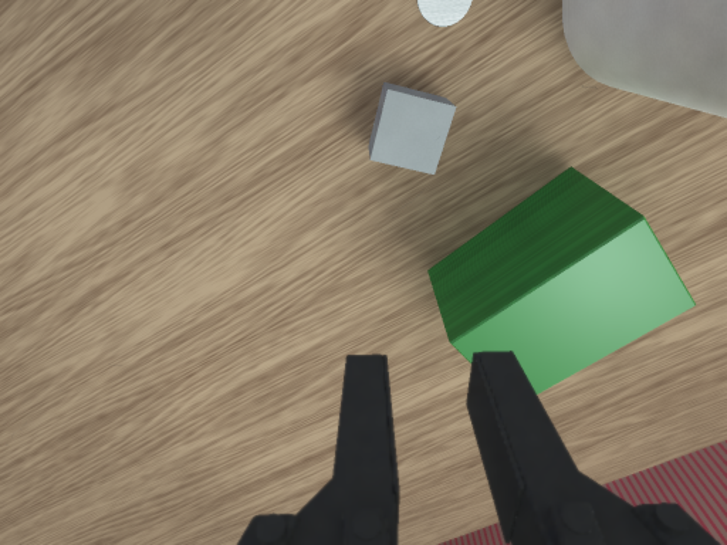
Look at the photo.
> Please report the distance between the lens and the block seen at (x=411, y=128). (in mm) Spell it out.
two hundred millimetres
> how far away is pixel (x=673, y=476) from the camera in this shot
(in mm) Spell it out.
five hundred nine millimetres
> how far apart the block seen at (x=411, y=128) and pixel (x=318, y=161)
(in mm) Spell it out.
fifty-five millimetres
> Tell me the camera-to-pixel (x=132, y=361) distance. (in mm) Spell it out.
two hundred ninety-four millimetres
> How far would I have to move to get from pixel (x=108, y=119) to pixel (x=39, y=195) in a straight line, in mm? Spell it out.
sixty-one millimetres
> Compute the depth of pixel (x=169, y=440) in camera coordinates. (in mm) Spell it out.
three hundred thirty-three millimetres
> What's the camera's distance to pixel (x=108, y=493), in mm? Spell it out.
three hundred sixty-two millimetres
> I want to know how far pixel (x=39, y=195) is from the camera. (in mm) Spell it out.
two hundred thirty-seven millimetres
